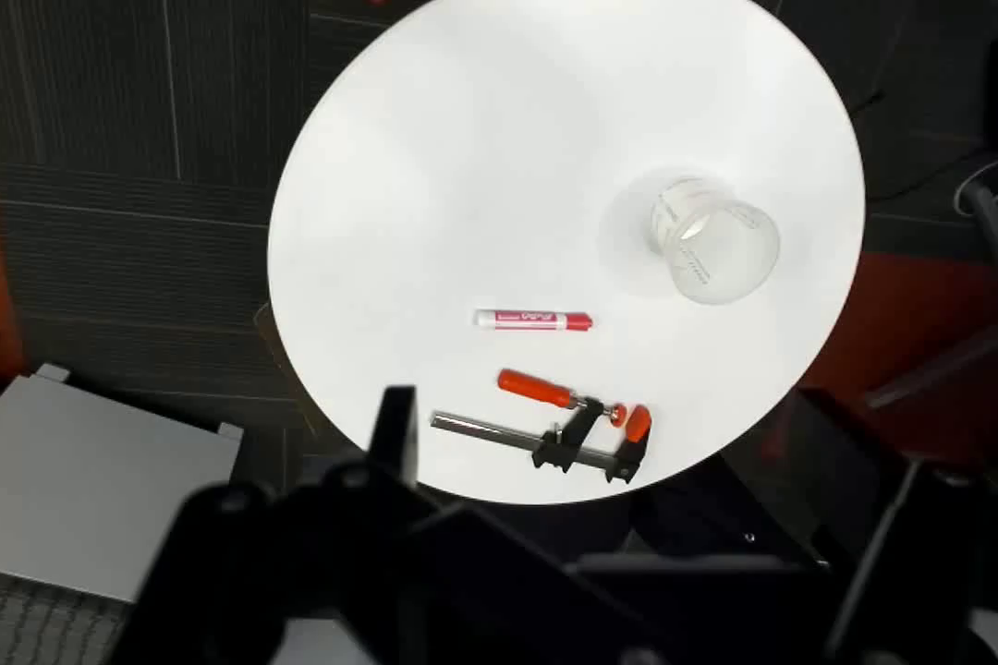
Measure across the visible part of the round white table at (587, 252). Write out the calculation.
True size ≈ 60.0 cm
Endpoints: (267, 252), (859, 252)
Size in the image = 859 - 267 = 592 px
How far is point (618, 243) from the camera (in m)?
0.678
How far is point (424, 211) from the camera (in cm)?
64.5
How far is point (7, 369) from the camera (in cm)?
146.1
